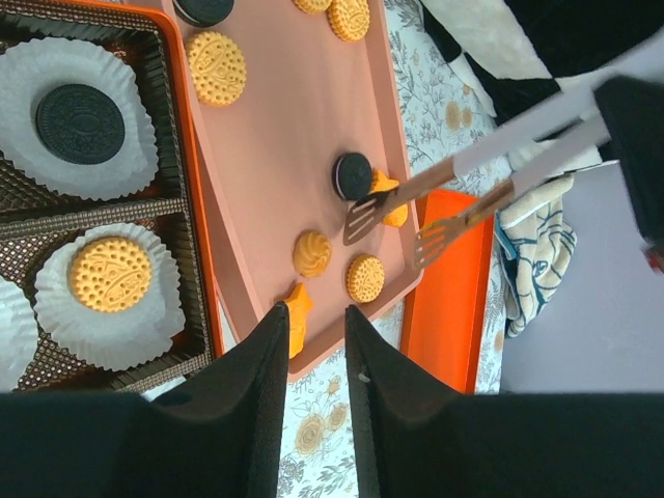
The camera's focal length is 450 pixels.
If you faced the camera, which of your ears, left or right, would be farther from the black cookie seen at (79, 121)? Left
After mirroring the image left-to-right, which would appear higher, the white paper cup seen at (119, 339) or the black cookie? The black cookie
